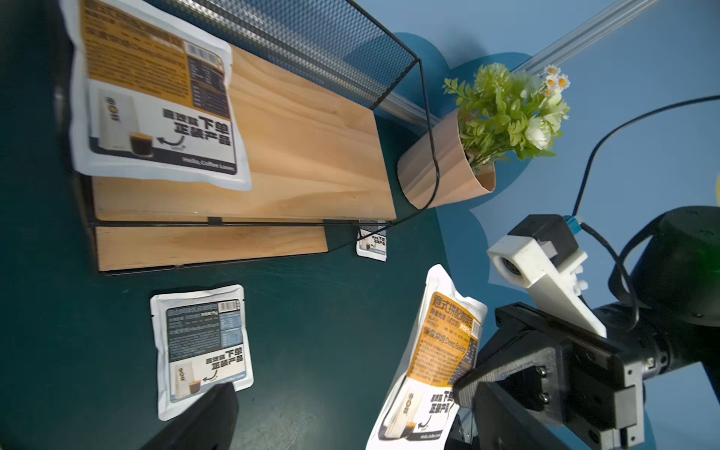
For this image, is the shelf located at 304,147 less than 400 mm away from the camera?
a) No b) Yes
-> b)
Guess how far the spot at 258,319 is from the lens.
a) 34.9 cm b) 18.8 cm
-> a)
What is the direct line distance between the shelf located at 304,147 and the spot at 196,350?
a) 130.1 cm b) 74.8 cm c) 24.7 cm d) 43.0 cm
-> c)
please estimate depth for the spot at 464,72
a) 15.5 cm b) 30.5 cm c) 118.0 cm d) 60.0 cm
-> d)
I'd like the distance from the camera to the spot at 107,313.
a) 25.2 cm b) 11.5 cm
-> a)
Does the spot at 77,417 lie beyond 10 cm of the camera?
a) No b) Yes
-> b)
